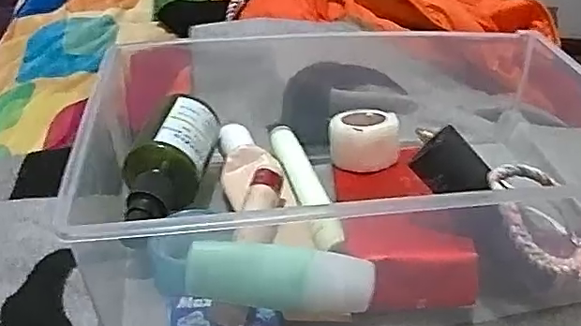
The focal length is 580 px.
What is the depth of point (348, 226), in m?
0.19
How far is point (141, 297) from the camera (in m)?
0.19
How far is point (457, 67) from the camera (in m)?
0.34
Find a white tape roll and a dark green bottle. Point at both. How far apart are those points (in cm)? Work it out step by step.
White tape roll: pixel (364, 139), depth ≈ 31.3 cm
Dark green bottle: pixel (162, 168), depth ≈ 26.6 cm
Gap in the image plane ≈ 9.9 cm
Depth gap = 31.3 - 26.6 = 4.7 cm
Total distance = √(gap in the image plane² + depth gap²) = √(9.9² + 4.7²) = 11.0 cm
